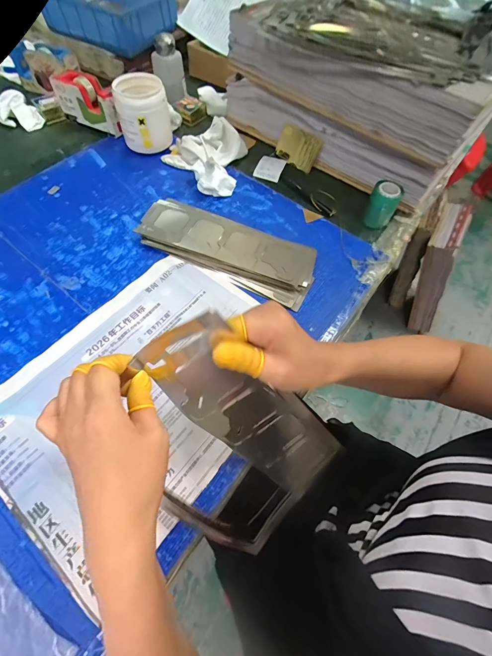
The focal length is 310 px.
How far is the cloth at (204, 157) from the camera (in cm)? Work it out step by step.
Edges: (177, 139), (235, 186)
Physical size ~ 14.7 cm
Apparent size = sqrt((235 - 177)**2 + (186 - 139)**2) = 75 px
Depth = focal length * physical size / apparent size = 310 * 14.7 / 75 = 60.8 cm
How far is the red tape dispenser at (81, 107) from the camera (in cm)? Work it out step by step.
Edges: (50, 78), (121, 134)
Physical size ~ 18.9 cm
Apparent size = sqrt((121 - 50)**2 + (134 - 78)**2) = 90 px
Depth = focal length * physical size / apparent size = 310 * 18.9 / 90 = 65.1 cm
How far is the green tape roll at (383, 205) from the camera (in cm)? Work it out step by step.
Edges: (393, 182), (370, 229)
Physical size ~ 9.2 cm
Apparent size = sqrt((393 - 370)**2 + (229 - 182)**2) = 52 px
Depth = focal length * physical size / apparent size = 310 * 9.2 / 52 = 54.8 cm
